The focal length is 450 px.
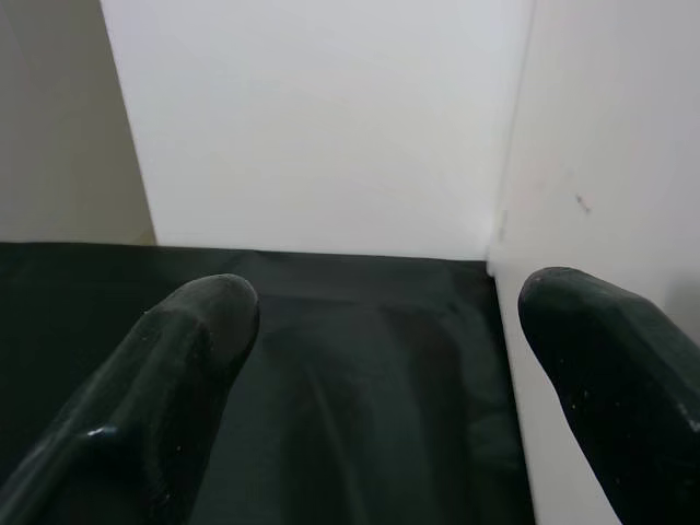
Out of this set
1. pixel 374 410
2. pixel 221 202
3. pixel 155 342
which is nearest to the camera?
pixel 155 342

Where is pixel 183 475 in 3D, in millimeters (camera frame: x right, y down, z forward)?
(-25, 31, 64)

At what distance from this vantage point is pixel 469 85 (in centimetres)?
43.0

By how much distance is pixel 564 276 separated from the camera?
9.2 centimetres

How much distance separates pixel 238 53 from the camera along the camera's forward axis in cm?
43.4

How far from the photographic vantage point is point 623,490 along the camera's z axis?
0.067 metres

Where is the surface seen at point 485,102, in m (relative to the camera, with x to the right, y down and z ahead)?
(0.127, -0.156, 0.437)

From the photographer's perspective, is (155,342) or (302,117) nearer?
(155,342)

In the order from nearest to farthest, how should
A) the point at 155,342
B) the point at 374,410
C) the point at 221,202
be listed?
the point at 155,342 → the point at 374,410 → the point at 221,202

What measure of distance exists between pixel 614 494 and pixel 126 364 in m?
0.077

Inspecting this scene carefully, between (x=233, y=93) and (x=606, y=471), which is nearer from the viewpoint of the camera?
(x=606, y=471)

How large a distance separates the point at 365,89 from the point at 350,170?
8.6 centimetres

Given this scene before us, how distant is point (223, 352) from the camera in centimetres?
7.6

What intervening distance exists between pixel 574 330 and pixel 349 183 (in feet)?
1.411

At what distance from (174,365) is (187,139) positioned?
18.55 inches

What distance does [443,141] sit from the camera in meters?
0.460

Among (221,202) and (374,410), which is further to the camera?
(221,202)

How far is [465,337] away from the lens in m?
0.414

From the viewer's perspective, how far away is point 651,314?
0.233 feet

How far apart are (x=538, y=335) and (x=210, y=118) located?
0.454 meters

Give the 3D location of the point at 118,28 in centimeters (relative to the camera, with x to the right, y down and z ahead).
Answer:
(-23.3, -22.9, 43.6)

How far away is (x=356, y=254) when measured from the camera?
537 mm

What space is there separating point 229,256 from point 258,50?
23.1cm
